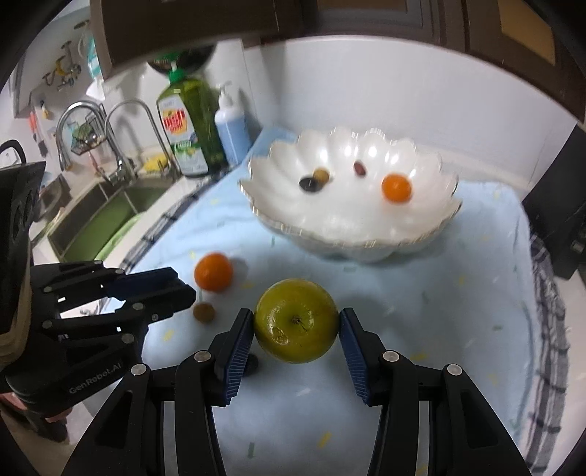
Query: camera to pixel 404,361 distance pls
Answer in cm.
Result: 7.1 centimeters
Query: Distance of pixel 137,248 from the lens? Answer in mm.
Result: 312 millimeters
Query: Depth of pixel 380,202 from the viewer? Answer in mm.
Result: 301 millimeters
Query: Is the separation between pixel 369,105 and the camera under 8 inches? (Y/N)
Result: N
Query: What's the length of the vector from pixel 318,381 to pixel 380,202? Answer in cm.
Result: 24.6 centimeters
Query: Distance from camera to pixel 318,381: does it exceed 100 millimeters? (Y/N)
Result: Y
